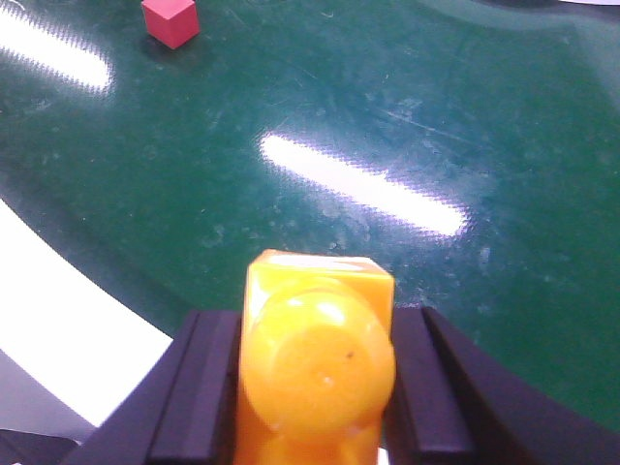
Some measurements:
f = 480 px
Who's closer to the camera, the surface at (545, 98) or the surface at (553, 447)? the surface at (553, 447)
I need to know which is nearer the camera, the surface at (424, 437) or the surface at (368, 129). the surface at (424, 437)
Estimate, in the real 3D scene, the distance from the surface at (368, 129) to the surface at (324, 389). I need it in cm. 37.2 cm
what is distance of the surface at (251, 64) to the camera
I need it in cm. 46.3 cm
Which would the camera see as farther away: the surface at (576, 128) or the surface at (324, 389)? the surface at (576, 128)
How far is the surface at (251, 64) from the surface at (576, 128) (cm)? 31.3 cm
